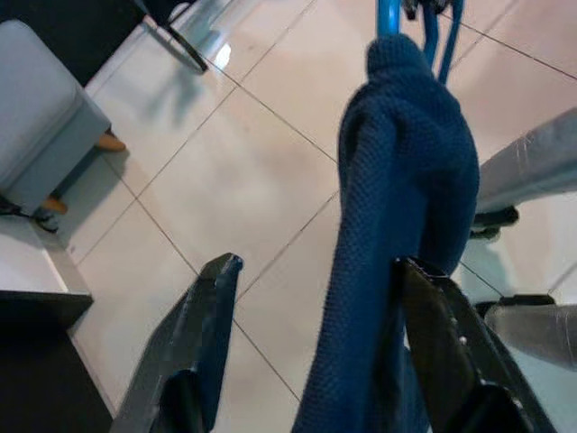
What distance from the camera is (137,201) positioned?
1.301 metres

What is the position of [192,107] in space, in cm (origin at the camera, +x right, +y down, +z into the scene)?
(-36.7, -39.8, 135.5)

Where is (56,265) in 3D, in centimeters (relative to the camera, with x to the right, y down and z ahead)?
(-80.7, 17.3, 124.9)

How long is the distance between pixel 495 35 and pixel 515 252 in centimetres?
63.6

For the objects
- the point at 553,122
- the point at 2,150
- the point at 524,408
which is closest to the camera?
the point at 524,408

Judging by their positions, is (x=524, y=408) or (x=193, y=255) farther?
(x=193, y=255)

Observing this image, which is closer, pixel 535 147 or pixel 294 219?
pixel 535 147

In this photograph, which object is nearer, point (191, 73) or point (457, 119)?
point (457, 119)

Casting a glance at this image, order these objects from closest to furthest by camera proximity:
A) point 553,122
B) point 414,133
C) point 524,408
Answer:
point 524,408, point 414,133, point 553,122

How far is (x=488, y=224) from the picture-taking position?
74.5 cm

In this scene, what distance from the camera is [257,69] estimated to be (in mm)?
1328

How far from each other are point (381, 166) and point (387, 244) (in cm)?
2.3

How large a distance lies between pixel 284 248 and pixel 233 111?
1.788 ft

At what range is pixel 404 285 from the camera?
98 mm

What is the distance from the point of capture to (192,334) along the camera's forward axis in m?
0.075

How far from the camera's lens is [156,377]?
68 millimetres

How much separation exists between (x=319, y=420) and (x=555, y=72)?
123.4cm

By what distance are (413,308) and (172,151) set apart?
1335 millimetres

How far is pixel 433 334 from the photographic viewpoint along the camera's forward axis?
8.2cm

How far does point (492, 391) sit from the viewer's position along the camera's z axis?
0.066 meters

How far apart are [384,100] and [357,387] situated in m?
0.073

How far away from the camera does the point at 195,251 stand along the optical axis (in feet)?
3.881

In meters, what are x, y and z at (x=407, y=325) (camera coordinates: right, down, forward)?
(0.030, 0.028, 0.095)
